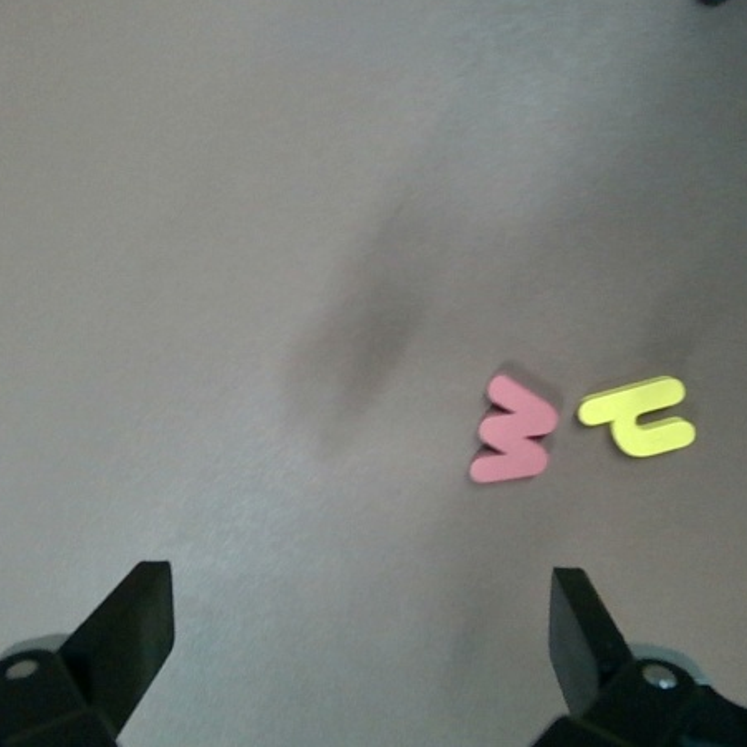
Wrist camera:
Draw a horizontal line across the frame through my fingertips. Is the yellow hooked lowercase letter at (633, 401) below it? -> No.
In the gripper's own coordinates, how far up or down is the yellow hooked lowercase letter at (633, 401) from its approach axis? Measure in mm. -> 44 mm up.
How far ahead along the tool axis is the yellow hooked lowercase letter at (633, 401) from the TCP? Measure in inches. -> 1.8 in.
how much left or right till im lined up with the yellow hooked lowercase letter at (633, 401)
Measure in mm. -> 85 mm right.
